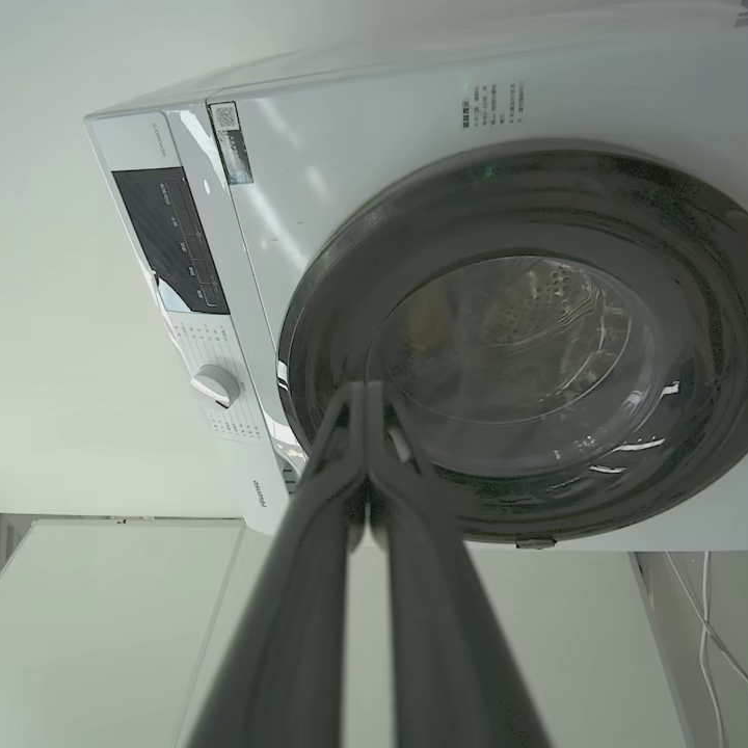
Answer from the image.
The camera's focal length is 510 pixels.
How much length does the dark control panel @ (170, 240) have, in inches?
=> 5.8 in
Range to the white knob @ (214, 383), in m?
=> 0.587 m
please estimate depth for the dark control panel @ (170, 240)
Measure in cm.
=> 50.2 cm
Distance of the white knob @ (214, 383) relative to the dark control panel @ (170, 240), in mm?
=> 168 mm
